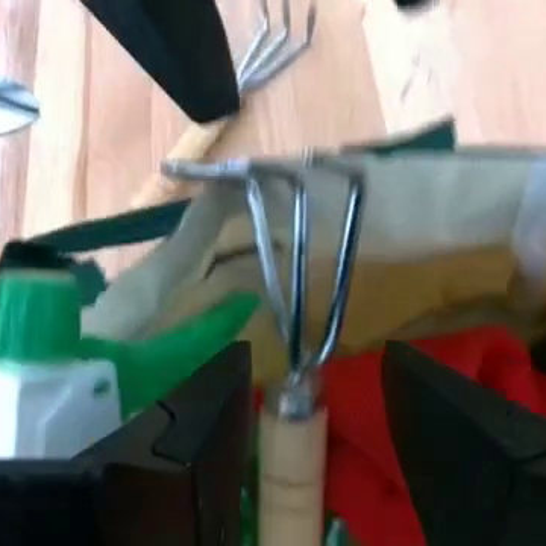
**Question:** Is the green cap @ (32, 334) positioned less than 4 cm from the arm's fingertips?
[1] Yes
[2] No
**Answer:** [2]

